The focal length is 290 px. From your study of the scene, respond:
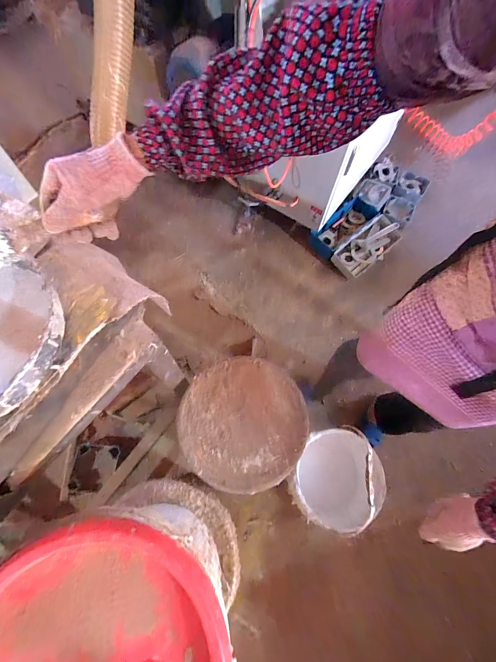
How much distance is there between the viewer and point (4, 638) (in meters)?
0.298

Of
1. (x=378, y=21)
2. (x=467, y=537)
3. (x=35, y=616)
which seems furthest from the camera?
(x=467, y=537)

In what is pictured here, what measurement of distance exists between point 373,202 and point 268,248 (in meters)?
0.567

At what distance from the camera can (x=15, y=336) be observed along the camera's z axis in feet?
1.370

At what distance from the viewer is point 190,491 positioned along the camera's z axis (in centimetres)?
69.1

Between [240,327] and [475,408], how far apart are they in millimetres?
830

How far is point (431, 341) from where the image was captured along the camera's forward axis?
1.805 feet

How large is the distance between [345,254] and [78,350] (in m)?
1.178

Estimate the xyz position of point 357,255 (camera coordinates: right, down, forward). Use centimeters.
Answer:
(49.4, -34.1, 131.3)

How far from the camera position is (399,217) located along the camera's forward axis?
142.3 cm

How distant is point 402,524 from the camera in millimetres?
988

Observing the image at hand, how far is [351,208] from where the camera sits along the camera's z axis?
1.422 metres

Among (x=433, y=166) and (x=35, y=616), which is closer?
(x=35, y=616)

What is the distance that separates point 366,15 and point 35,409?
22.36 inches

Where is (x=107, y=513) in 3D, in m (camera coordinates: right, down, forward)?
(-0.187, 0.242, 0.386)

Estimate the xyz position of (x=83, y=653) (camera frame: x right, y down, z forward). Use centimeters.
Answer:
(-17.1, 33.5, 30.2)

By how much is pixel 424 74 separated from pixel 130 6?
1.302 meters

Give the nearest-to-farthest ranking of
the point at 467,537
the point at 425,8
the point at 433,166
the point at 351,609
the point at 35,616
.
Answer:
the point at 425,8
the point at 35,616
the point at 467,537
the point at 351,609
the point at 433,166

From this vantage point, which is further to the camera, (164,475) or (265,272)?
(265,272)

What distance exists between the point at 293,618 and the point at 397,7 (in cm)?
125.6

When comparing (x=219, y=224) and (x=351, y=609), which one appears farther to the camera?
(x=219, y=224)

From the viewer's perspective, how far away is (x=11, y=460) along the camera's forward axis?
0.395 m

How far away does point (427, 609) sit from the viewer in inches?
36.14
